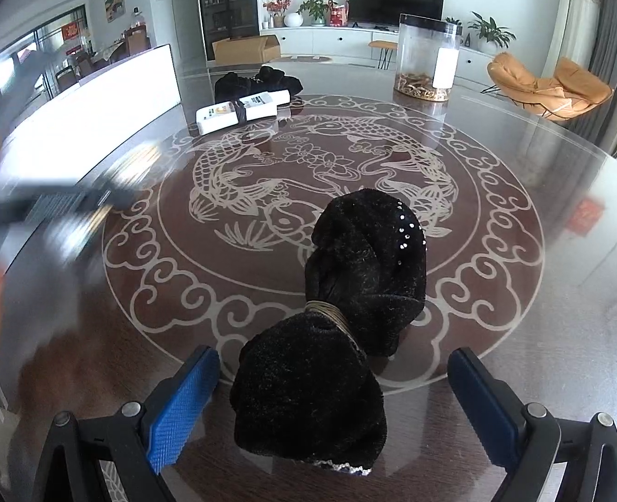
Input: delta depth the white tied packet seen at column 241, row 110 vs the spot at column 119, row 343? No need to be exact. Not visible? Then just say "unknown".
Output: 139 millimeters
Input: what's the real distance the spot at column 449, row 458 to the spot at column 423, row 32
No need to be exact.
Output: 394 millimeters
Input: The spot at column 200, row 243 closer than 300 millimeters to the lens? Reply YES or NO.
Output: YES
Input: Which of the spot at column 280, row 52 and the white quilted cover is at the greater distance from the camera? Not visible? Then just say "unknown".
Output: unknown
